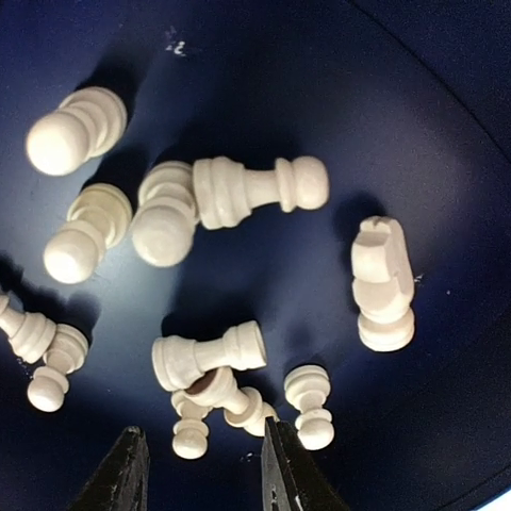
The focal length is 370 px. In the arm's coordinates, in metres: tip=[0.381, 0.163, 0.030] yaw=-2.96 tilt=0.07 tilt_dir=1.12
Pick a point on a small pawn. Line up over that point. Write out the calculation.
Small pawn: pixel (190, 434)
Where the gripper would land: (206, 403)
Offset right in the picture ≈ -0.005 m
Offset up in the picture ≈ -0.008 m
Picture right, in the arm's axes = (cos(yaw), sin(yaw)) = (cos(-2.96), sin(-2.96)) = (-0.984, -0.181)
Picture up, in the arm's axes = (-sin(yaw), cos(yaw)) = (0.181, -0.984)
Move = offset right · picture right + offset up · picture up = -0.005 · (-0.984, -0.181) + (-0.008) · (0.181, -0.984) = (0.003, 0.009) m
New position = tip + move = (0.381, 0.163) + (0.003, 0.009) = (0.384, 0.172) m
Length of the move = √(0.003² + 0.009²) = 0.009 m
Lined up before the move (within 0.02 m)? 0.009 < 0.02, so yes
